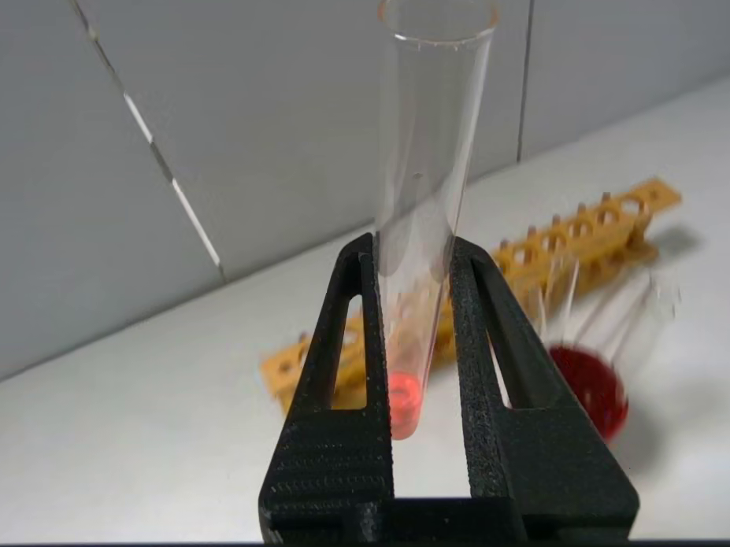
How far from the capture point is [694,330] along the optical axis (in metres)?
0.47

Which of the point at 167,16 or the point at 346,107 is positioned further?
the point at 346,107

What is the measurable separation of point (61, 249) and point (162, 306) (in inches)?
5.16

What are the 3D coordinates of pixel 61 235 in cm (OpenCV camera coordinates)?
(-29.3, -3.7, 49.3)

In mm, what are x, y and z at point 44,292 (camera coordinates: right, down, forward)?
(-330, 19, 525)

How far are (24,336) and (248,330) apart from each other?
241 mm

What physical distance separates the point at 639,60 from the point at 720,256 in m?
0.27

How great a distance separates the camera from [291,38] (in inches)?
17.92

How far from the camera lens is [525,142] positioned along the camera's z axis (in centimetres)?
64.0

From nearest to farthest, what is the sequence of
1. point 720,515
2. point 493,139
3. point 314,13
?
point 720,515 < point 314,13 < point 493,139

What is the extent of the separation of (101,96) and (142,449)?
32.3 cm

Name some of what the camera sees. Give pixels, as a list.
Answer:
- tube (424, 148)

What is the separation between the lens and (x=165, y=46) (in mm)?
421

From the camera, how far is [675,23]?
0.60 m

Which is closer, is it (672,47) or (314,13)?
(314,13)

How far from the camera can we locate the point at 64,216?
0.48 metres

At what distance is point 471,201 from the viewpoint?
628 mm

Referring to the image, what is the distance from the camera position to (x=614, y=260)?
519 mm
